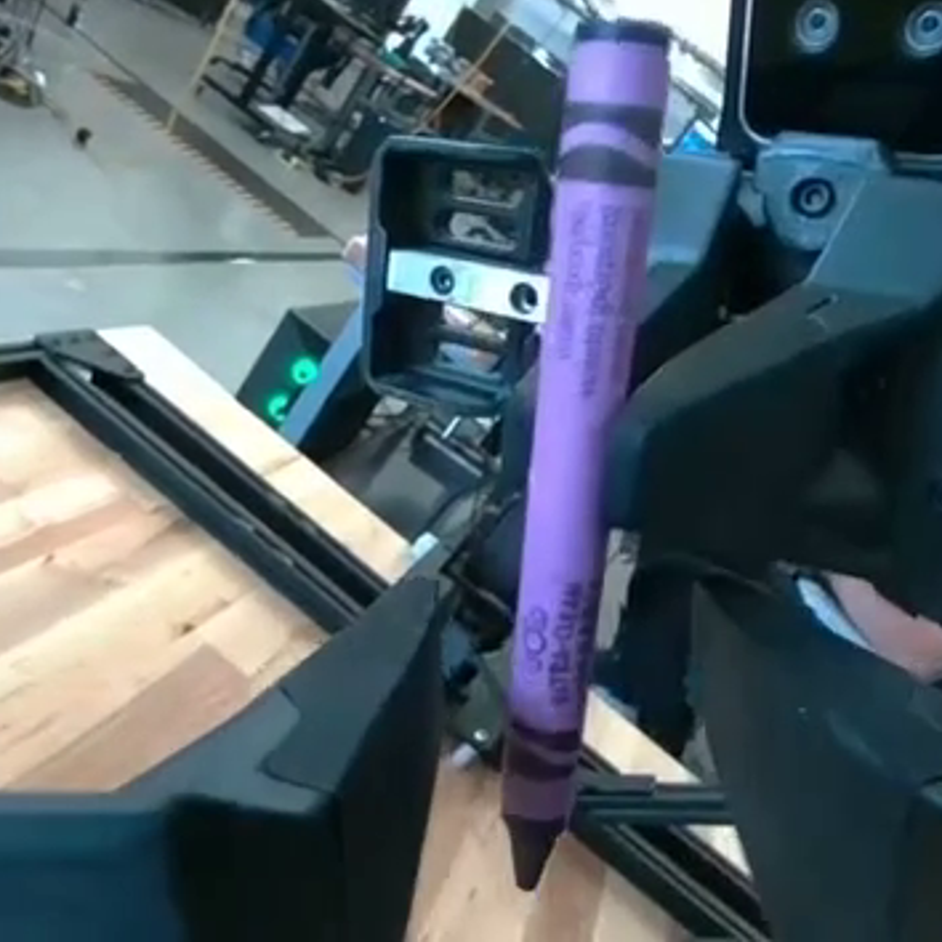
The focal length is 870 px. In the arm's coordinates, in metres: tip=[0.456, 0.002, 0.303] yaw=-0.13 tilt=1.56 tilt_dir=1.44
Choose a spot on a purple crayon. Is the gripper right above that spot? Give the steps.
Purple crayon: pixel (570, 384)
Spot straight below the gripper: (577, 620)
Error right in the picture ≈ -0.022 m
Error up in the picture ≈ -0.015 m (measured in the arm's xy plane; from this camera angle, the point appears above the landing spot)
Picture right, in the arm's axes = (cos(yaw), sin(yaw)) = (cos(-0.13), sin(-0.13)) = (0.992, -0.130)
Picture up, in the arm's axes = (-sin(yaw), cos(yaw)) = (0.130, 0.992)
Move = error right × picture right + error up × picture up = -0.022 × (0.992, -0.130) + (-0.015) × (0.130, 0.992) = (-0.024, -0.012) m
Target = tip + move = (0.456, 0.002) + (-0.024, -0.012) = (0.432, -0.010) m
Distance to move = √((-0.024)² + (-0.012)²) = 0.027 m
Lined up (within 0.02 m)? 0.027 ≥ 0.02, so no
